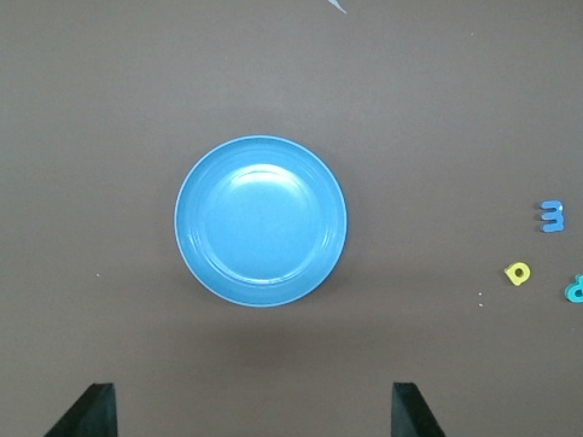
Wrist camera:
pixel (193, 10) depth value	21 in
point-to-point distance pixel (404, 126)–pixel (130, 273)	15 in
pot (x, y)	No pot in this image
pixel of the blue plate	(261, 221)
